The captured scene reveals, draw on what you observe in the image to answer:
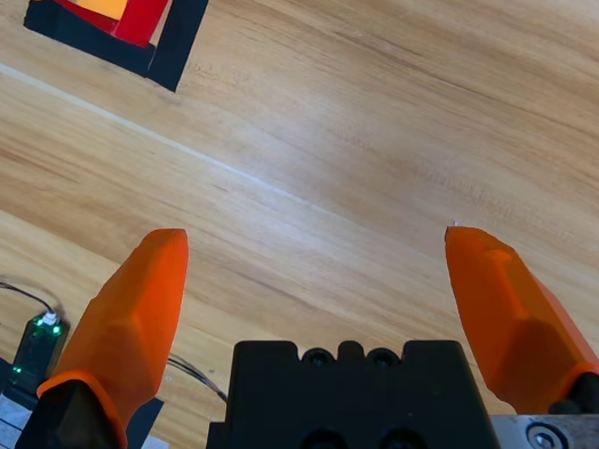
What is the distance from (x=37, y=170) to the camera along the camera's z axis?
288 mm

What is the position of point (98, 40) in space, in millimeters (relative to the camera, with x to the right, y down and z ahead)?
(-120, -110, 265)

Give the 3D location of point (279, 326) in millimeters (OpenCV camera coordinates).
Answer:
(-13, 67, 297)

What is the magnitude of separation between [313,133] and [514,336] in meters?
0.180

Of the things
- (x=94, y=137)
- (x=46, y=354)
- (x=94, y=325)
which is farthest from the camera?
(x=46, y=354)

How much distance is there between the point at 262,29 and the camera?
25.4cm

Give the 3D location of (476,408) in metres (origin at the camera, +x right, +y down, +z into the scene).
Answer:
(0.030, 0.031, 0.076)

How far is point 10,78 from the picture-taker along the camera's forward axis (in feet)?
0.904

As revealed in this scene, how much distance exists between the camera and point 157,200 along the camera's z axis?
0.934ft

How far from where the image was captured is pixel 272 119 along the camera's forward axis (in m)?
0.265

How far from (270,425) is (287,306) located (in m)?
0.220

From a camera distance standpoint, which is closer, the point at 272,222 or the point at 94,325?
the point at 94,325

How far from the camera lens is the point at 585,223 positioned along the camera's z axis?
10.27 inches

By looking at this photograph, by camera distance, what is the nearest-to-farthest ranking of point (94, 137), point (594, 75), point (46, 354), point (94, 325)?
1. point (94, 325)
2. point (594, 75)
3. point (94, 137)
4. point (46, 354)

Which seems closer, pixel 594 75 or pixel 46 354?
pixel 594 75

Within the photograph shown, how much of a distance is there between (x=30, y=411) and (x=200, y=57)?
0.267 meters

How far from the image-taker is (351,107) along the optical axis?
10.20 inches

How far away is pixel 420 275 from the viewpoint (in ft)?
0.915

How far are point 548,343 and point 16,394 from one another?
339 mm

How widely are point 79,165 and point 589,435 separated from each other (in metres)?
0.291

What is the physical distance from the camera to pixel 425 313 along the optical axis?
0.284m

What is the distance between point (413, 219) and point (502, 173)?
0.189ft
